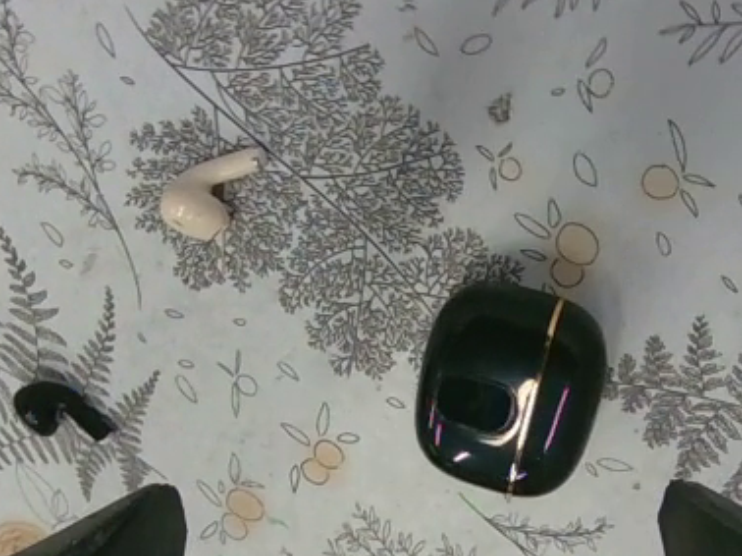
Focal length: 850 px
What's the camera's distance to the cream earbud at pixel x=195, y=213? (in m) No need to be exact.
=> around 0.22 m
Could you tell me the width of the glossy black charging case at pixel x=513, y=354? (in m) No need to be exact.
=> around 0.04 m
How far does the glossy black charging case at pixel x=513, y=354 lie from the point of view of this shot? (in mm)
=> around 200 mm
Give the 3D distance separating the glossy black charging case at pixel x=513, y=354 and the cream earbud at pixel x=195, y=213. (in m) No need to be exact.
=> around 0.09 m
